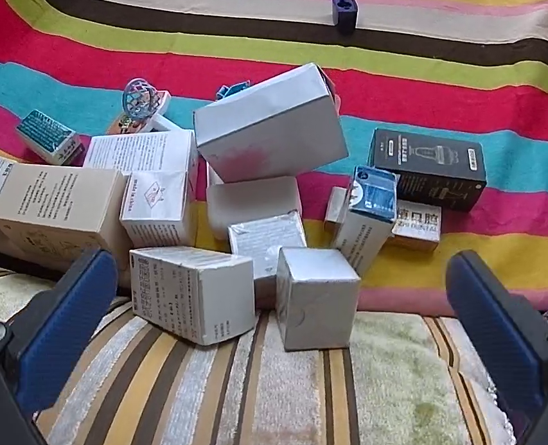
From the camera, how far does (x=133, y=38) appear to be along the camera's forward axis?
414 mm

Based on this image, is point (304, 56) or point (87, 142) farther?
point (304, 56)

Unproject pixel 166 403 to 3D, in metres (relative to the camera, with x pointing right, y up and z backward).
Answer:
(-0.044, -0.079, -0.152)

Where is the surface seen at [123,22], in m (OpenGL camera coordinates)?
(-0.195, 0.242, -0.426)

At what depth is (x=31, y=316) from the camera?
0.08m

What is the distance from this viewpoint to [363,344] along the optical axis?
197 mm

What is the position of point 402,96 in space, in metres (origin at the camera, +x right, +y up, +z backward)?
(0.123, 0.116, -0.348)

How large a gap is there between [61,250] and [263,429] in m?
0.18

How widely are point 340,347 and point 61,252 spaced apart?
0.19 m

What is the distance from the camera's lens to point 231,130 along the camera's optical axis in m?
0.23

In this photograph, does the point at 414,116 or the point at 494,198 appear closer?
the point at 494,198

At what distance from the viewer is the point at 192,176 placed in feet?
0.92

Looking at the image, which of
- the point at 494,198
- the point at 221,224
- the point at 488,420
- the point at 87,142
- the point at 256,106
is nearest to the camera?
the point at 488,420

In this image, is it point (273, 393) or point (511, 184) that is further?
point (511, 184)

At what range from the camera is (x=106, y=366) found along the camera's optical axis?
16.5 centimetres

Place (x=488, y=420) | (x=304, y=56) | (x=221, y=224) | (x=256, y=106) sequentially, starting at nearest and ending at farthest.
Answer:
(x=488, y=420), (x=256, y=106), (x=221, y=224), (x=304, y=56)

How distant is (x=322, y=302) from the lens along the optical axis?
0.19 metres

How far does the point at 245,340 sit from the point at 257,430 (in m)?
0.06

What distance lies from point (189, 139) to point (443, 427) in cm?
24.4

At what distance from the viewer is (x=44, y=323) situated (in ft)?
0.25

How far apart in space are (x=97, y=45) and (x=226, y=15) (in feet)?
0.54

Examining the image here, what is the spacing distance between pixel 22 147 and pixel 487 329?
39.6 centimetres

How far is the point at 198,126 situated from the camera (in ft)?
0.79
